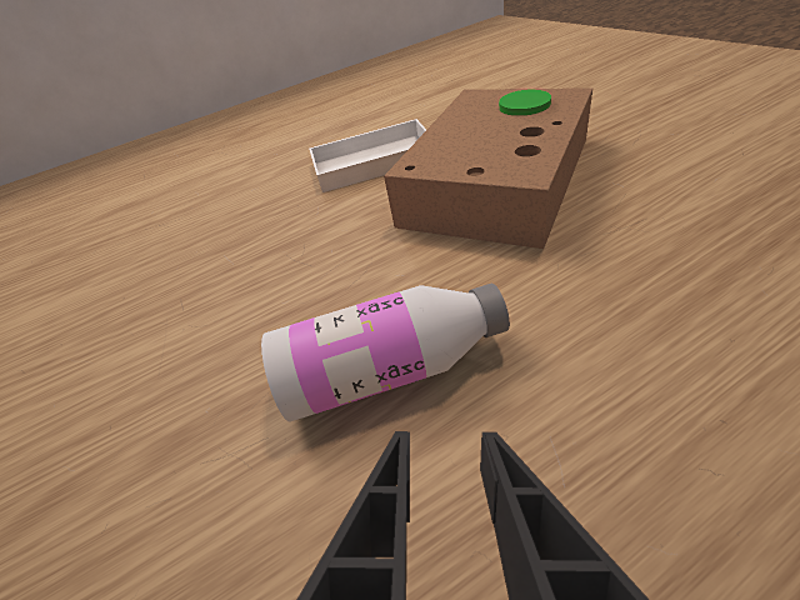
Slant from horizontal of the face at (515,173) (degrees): 0 degrees
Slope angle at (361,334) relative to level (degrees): 24 degrees
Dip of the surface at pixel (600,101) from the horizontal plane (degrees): 0 degrees
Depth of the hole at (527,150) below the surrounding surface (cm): 0.8 cm
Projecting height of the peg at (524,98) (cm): 0.6 cm
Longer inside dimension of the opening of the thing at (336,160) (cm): 12.5 cm
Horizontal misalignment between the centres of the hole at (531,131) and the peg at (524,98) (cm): 5.9 cm
